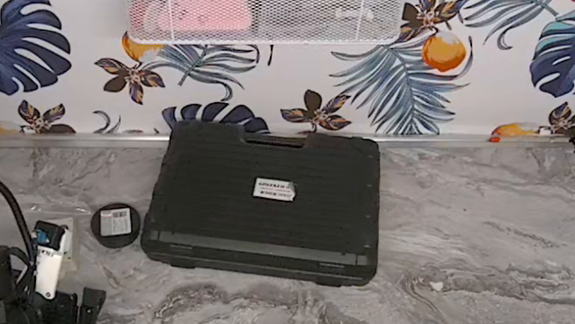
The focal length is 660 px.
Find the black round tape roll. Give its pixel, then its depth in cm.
(115, 225), 108.9 cm
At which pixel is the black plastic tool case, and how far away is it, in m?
(224, 196), 1.064 m
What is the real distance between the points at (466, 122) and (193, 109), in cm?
52.3
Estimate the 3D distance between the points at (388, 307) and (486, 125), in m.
0.478
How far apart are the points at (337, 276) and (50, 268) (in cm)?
42.6
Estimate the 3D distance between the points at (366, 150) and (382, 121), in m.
0.161
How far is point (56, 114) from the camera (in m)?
1.249
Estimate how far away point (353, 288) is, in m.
1.026
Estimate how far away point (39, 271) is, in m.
0.820
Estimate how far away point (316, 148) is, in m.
1.139
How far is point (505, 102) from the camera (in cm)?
122.3
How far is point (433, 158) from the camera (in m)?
1.224
